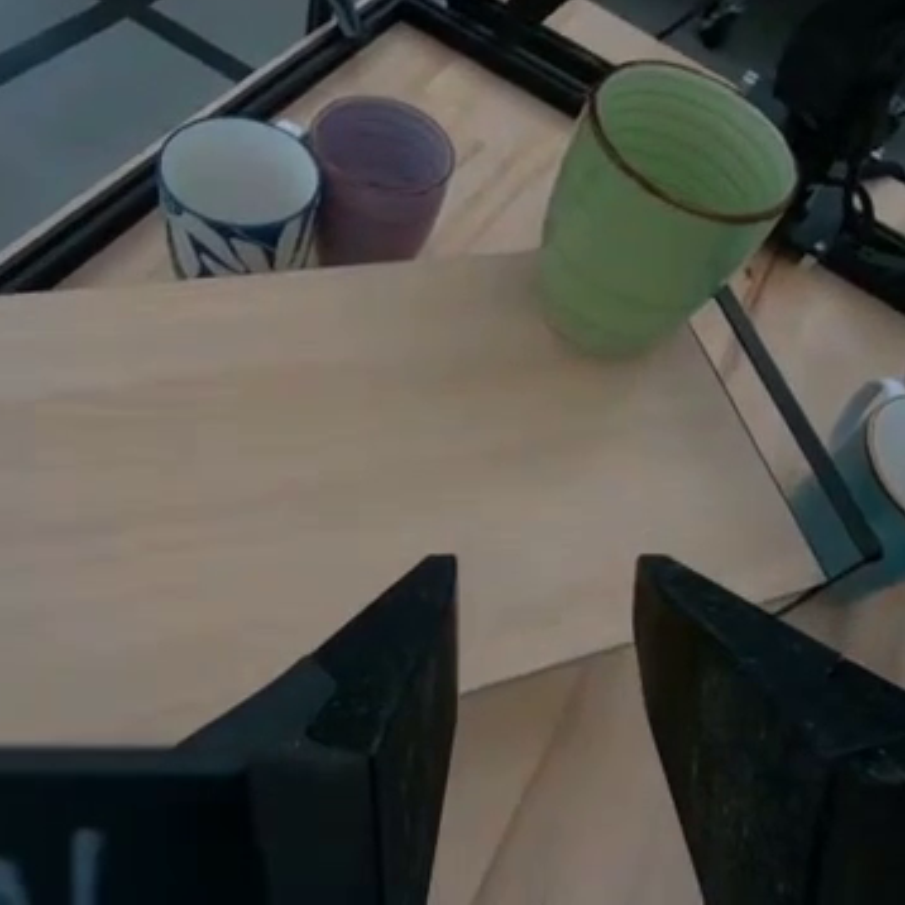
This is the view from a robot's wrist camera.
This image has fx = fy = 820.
**At a constant speed, which of the lavender mug at 382,147 or the green mug at 658,236 would the camera reach later if heading straight for it?**
the lavender mug

**Sorting items by how far they are from the camera, farthest first, does the green mug at 658,236 come after the lavender mug at 382,147?**
yes

**Gust hitting the green mug at 658,236 on its centre-facing side: would it move right or left in the photo?**
right

**If this photo were cut into a left photo and a right photo, which one, left or right, would the green mug at 658,236 mostly be missing from?**
left

